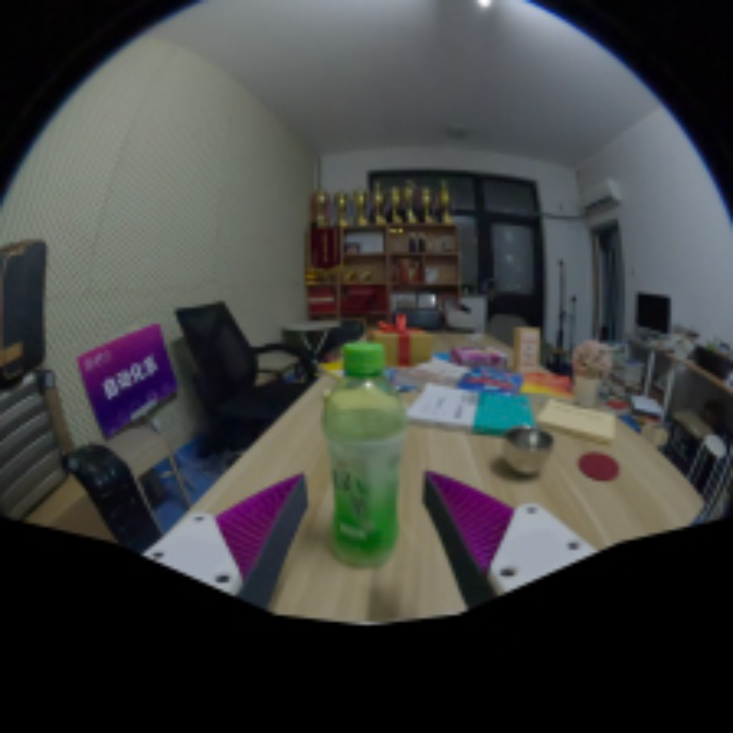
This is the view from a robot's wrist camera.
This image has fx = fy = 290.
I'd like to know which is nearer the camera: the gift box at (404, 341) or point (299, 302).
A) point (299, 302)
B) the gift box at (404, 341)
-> B
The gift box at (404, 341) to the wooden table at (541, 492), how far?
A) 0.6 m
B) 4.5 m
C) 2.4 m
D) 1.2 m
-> A
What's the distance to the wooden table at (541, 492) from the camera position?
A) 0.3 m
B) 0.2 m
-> A
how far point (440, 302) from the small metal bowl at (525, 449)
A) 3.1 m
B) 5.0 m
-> A
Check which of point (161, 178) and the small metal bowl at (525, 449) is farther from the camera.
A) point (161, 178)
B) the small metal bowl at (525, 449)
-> A
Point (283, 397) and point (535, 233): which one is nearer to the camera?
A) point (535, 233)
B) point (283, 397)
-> B
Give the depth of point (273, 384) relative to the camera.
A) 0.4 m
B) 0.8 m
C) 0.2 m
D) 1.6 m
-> D
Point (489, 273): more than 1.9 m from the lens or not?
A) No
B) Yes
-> B
